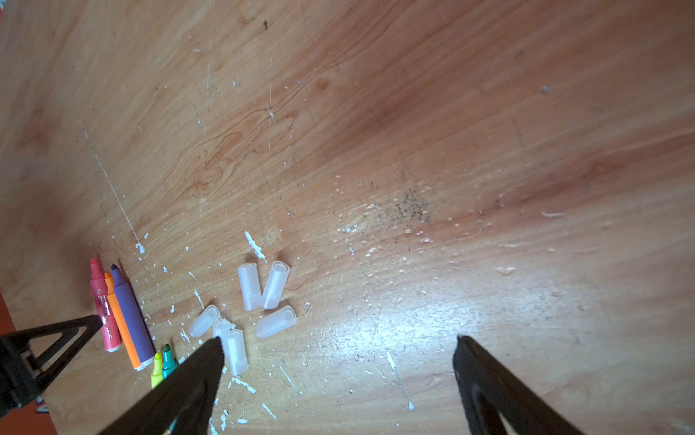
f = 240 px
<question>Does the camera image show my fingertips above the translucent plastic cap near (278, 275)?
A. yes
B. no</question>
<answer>B</answer>
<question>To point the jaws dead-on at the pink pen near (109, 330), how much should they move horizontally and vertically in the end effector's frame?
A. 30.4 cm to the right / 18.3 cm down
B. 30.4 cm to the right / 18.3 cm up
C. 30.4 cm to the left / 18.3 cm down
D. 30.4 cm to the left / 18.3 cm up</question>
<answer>C</answer>
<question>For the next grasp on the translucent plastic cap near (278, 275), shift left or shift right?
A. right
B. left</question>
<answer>B</answer>
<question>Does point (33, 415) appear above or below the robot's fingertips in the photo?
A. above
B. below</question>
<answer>B</answer>
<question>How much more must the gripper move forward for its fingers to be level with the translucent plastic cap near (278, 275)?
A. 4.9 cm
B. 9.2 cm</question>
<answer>B</answer>
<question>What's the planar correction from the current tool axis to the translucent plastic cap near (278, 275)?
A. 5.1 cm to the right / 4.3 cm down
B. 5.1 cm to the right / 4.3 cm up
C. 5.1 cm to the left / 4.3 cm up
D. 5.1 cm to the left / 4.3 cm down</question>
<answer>D</answer>
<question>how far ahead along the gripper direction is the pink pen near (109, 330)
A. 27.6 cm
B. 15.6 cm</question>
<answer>B</answer>
